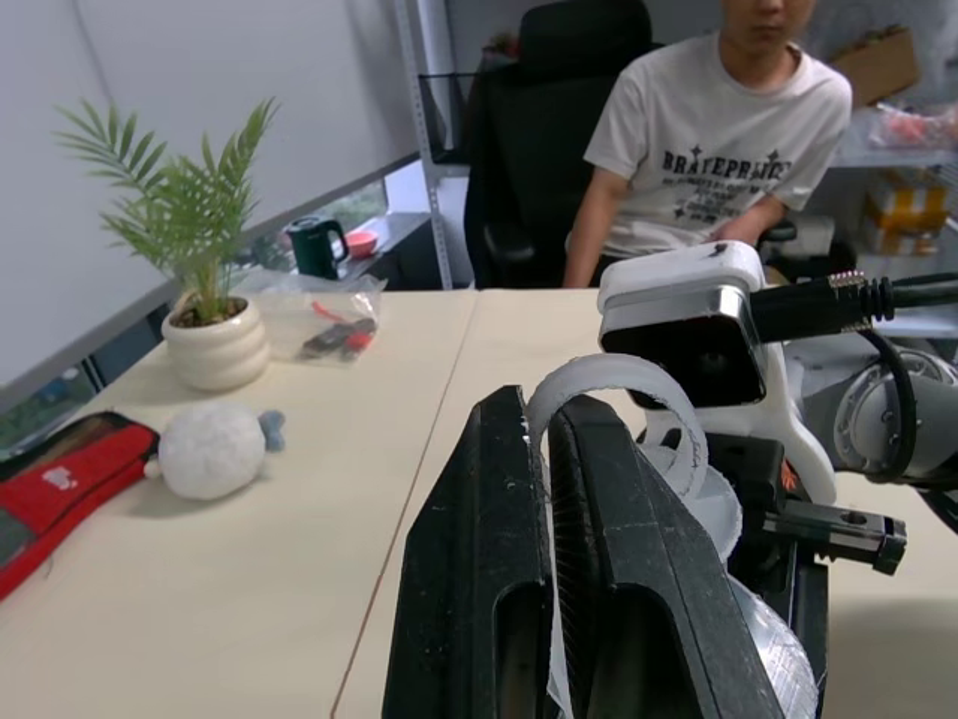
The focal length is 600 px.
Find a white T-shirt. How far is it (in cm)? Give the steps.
Location: (699, 143)
Endpoints: (589, 161), (849, 111)
Apparent span = √((849 − 589)² + (161 − 111)²) = 265 px
Physical span ≈ 46.6 cm
Distance = focal length × physical span / apparent span = 600 × 46.6 / 265 = 105.5 cm
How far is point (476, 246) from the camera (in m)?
1.42
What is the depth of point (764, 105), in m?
1.03
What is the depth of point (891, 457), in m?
0.25
